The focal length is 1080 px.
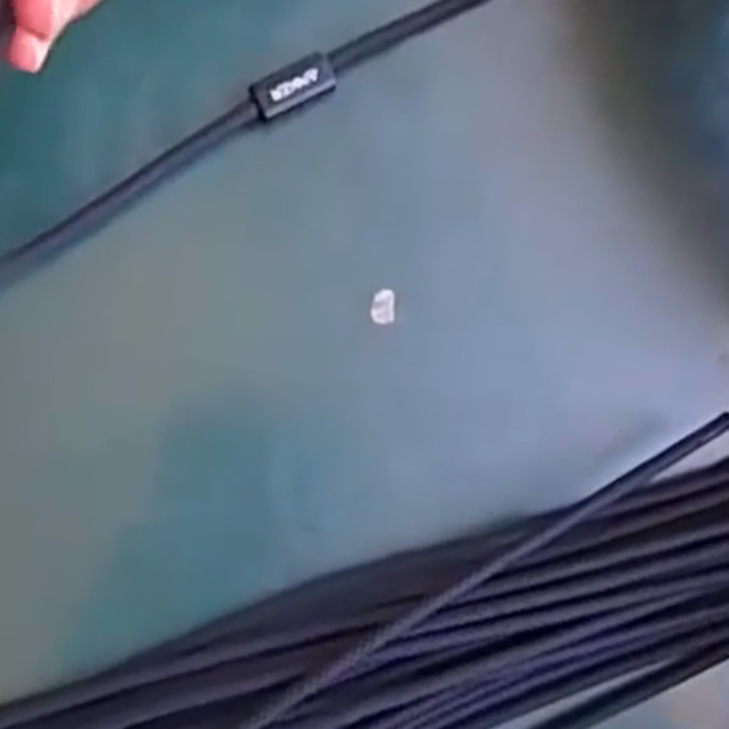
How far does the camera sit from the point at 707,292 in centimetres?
29.2

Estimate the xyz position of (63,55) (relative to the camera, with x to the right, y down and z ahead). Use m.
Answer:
(-0.070, -0.070, 0.263)

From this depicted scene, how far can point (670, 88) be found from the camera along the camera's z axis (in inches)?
11.57

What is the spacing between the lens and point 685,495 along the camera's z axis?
27.2 centimetres

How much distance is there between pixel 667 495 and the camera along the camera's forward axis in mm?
270

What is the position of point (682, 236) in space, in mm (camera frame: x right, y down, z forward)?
(80, -30, 293)

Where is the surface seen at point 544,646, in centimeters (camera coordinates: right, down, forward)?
(4.5, 7.0, 26.3)

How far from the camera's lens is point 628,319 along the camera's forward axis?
0.293 m

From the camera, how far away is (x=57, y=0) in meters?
0.204

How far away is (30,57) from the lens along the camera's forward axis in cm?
22.2

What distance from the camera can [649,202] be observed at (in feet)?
0.963

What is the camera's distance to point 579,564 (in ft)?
0.856
